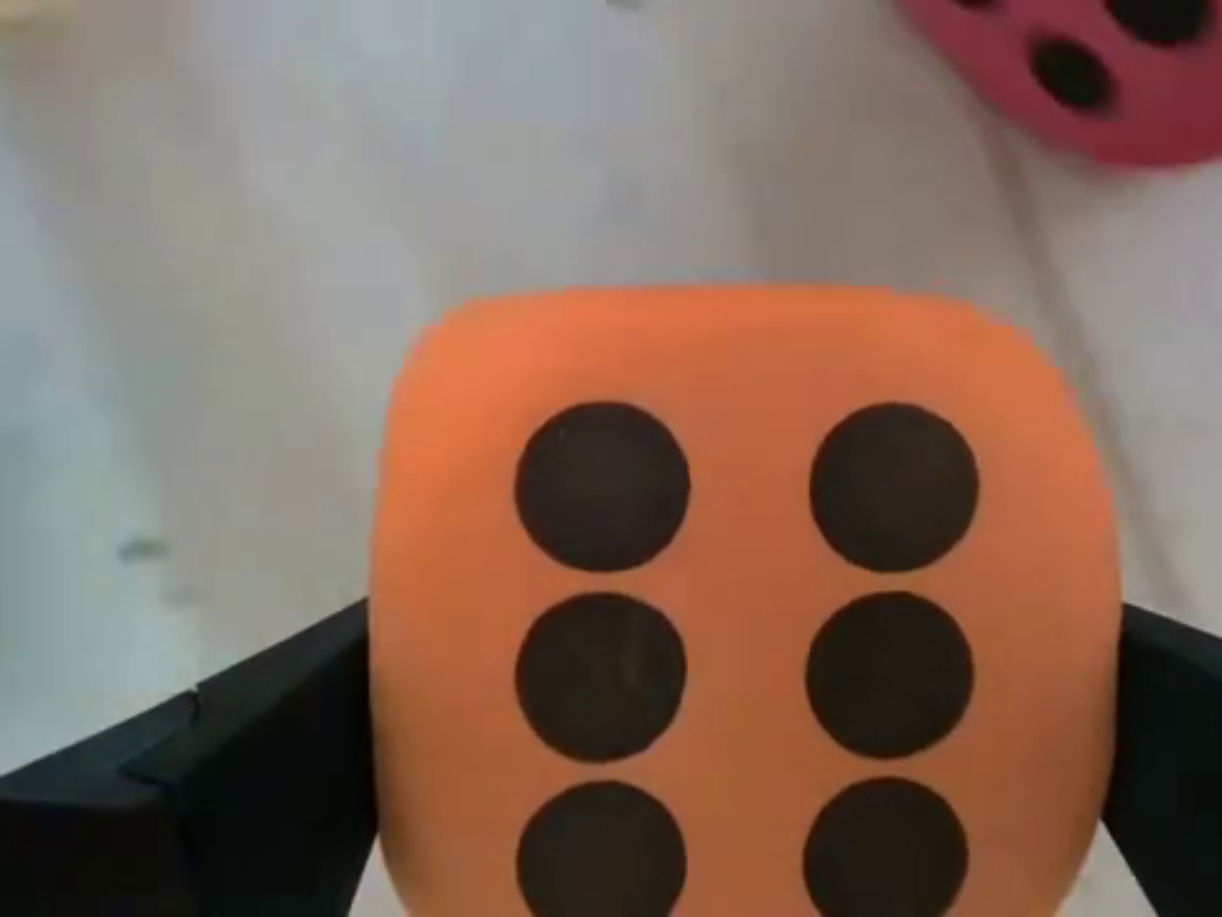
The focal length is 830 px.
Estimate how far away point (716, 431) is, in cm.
8.0
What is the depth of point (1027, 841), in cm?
8.1
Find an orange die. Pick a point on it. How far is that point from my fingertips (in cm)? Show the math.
Where the fingertips would meet: pixel (730, 611), depth: about 11.0 cm
Orange die: pixel (724, 599), depth: about 8.0 cm
Ahead = object depth - fingertip depth = 8.0 - 11.0 = -3.0 cm
Right of the fingertips: about -0.3 cm
Down from the fingertips: about -0.6 cm
Straight-line distance = sqrt(ahead^2 + right^2 + down^2) = sqrt((-3.0)^2 + (-0.3)^2 + (-0.6)^2) = 3.1 cm
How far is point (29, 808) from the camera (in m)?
0.047
